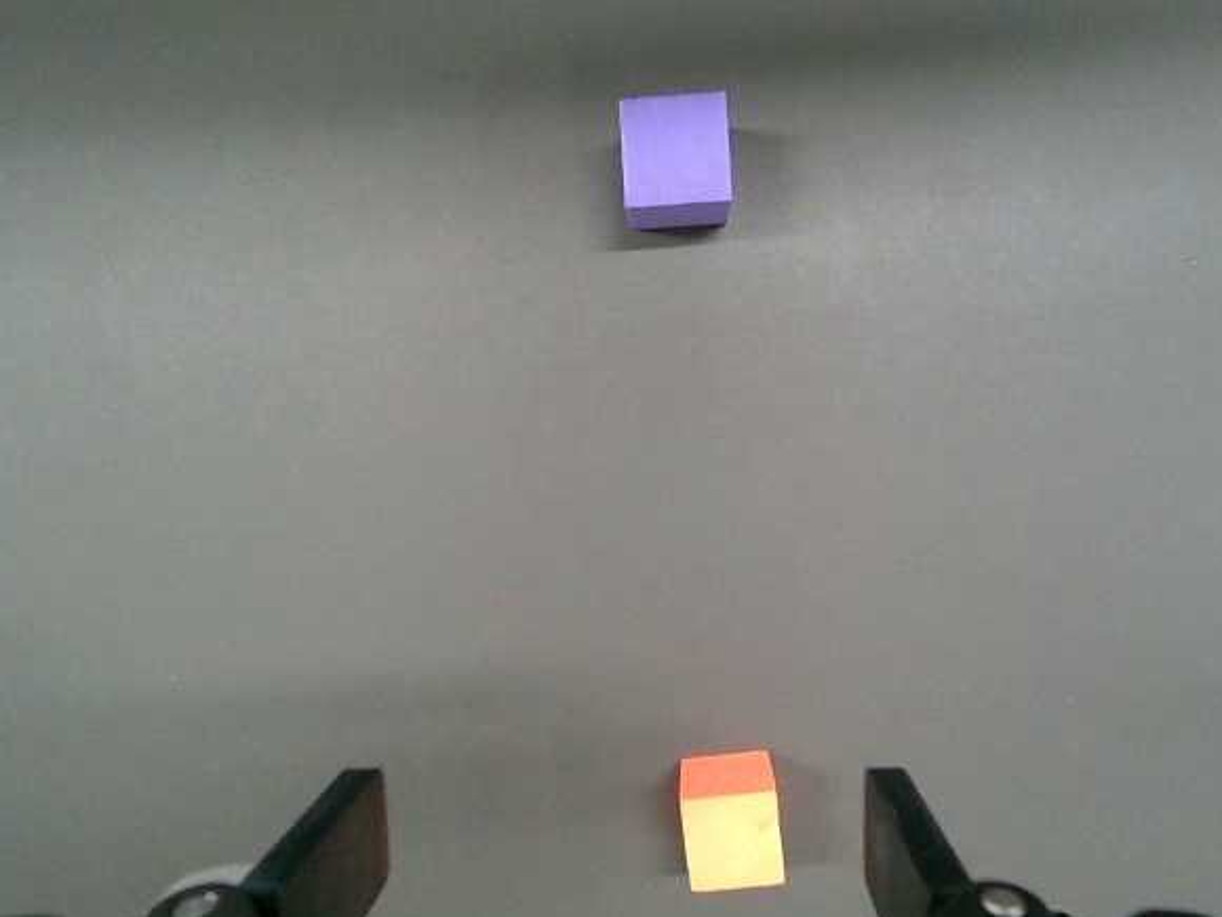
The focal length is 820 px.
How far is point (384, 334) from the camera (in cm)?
53.3
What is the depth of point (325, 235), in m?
0.53
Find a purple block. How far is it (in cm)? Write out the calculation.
Pixel: (673, 135)
Edges: (621, 165), (729, 157)
Span in pixels = sqrt((729 - 621)**2 + (165 - 157)**2) = 108 px
Real span ~ 6.1 cm
Depth = focal length * real span / span in pixels = 820 * 6.1 / 108 = 46.3 cm
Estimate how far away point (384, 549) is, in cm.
55.1
